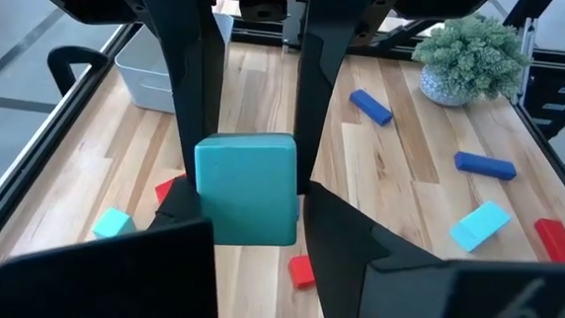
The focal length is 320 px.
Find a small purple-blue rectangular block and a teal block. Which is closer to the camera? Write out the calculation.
Small purple-blue rectangular block: at (377, 112), depth ≈ 51.6 cm
Teal block: at (246, 161), depth ≈ 9.3 cm
Comparison: 9.3 < 51.6
Closer: teal block
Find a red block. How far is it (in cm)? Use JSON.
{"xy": [300, 272], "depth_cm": 33.7}
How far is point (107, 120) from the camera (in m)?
0.48
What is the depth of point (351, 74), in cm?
60.2
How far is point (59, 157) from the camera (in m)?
0.43
